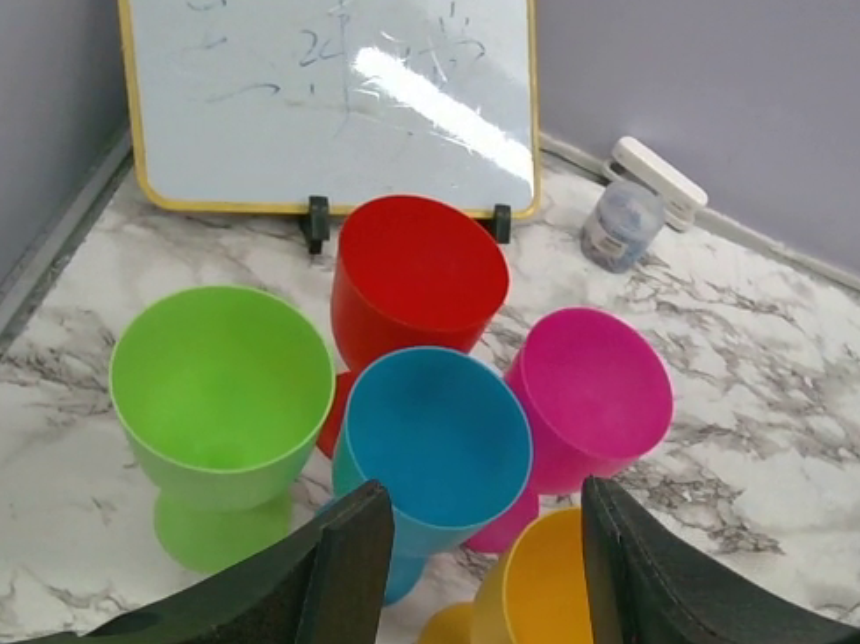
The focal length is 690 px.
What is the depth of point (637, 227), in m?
0.581
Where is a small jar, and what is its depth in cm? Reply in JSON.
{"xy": [623, 223], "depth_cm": 57.8}
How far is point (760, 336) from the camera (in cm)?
65.0
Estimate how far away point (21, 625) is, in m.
0.341
